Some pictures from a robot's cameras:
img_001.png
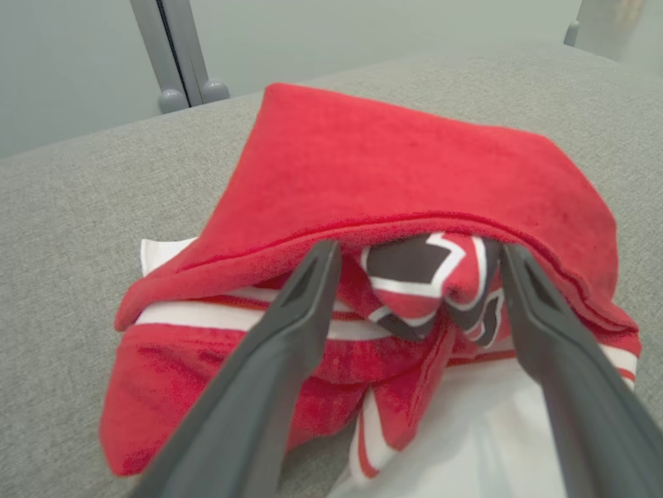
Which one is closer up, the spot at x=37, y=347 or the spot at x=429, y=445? the spot at x=429, y=445
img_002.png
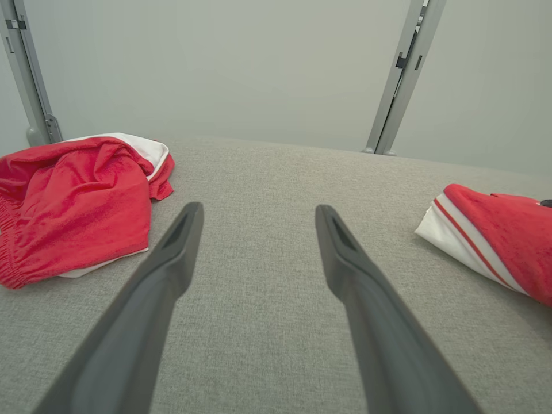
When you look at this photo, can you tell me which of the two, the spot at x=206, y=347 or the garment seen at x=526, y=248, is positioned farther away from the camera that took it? the garment seen at x=526, y=248
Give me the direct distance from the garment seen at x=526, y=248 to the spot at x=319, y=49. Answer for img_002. approx. 25.4 inches
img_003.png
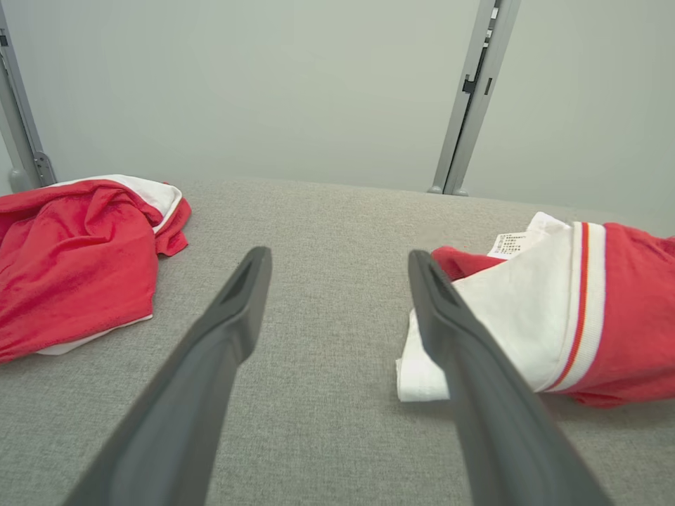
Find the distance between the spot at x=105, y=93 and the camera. approx. 28.3 inches
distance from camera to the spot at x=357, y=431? approx. 7.9 inches
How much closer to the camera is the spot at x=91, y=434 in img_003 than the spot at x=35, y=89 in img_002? 21.4 inches
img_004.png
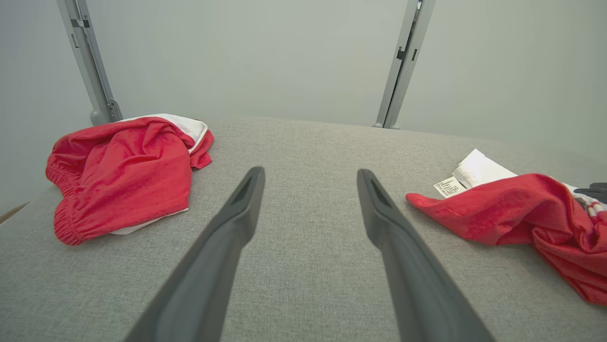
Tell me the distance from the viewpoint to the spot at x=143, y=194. approx. 9.1 inches
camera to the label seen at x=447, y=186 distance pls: approx. 12.5 inches
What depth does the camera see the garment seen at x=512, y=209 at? approx. 8.4 inches
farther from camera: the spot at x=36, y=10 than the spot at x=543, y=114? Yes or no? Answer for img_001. yes
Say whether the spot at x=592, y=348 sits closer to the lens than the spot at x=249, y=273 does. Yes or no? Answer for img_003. no
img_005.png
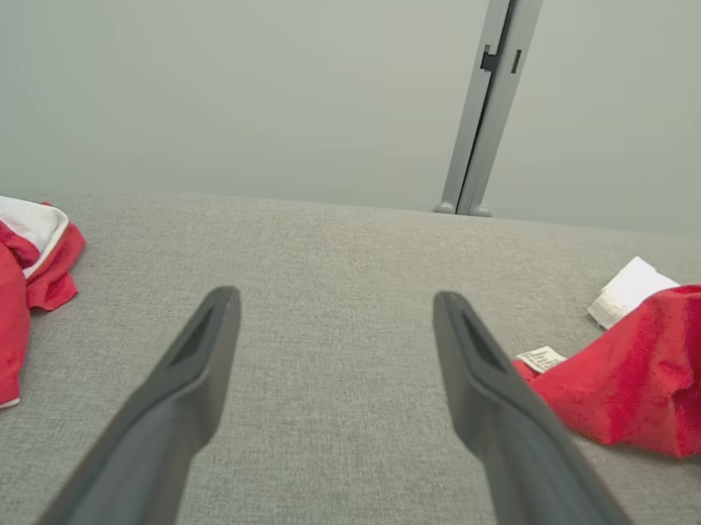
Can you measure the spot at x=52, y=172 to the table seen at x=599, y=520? approx. 36.3 inches
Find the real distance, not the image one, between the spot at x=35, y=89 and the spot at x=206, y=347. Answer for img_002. approx. 37.4 inches
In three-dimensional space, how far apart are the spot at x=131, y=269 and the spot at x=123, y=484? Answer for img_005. approx. 11.6 inches
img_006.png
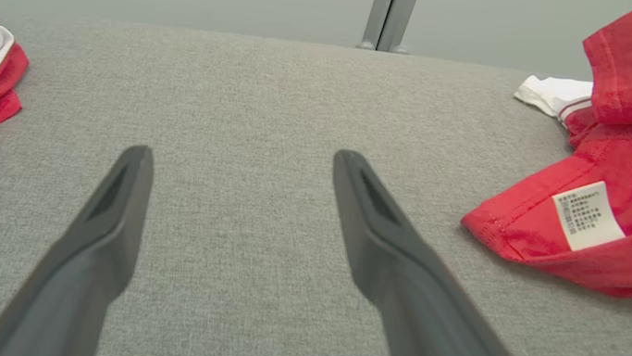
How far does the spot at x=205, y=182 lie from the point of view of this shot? approx. 10.2 inches
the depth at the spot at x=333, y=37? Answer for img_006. approx. 33.2 inches
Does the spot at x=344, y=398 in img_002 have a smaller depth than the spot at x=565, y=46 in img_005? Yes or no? yes
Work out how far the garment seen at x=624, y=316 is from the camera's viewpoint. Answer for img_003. approx. 7.3 inches
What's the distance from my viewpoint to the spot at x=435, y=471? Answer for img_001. approx. 5.6 inches
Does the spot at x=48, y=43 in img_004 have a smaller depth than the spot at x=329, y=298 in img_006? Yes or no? no
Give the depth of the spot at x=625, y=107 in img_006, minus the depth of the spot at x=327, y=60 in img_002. -14.8 inches
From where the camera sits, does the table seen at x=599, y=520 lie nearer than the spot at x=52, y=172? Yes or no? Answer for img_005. yes
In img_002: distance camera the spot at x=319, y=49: approx. 27.7 inches
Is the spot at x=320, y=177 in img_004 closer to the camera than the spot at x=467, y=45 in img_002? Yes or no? yes
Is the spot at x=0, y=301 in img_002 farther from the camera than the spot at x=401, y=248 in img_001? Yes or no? yes
